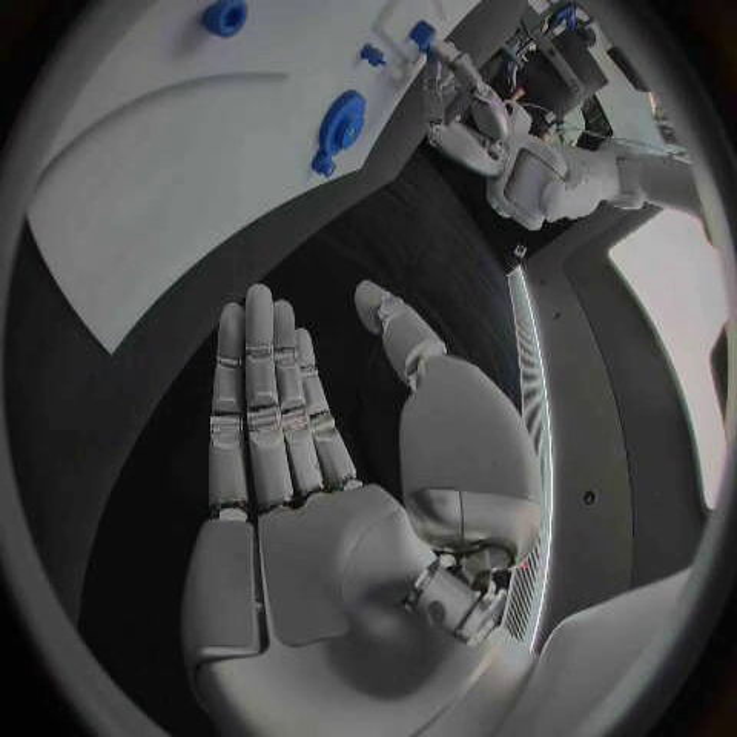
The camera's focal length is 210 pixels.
* **viewer distance to the spot at pixel 538,249:** 203.2 centimetres
* **the spot at pixel 201,208 or the spot at pixel 220,294 nearer camera:** the spot at pixel 201,208
* **the spot at pixel 294,180–the spot at pixel 246,175 distance:** 7.4 centimetres
* **closer to camera (the spot at pixel 326,154 vs the spot at pixel 223,232):** the spot at pixel 223,232
* **the spot at pixel 223,232–the spot at pixel 326,154 distance:** 12.0 centimetres
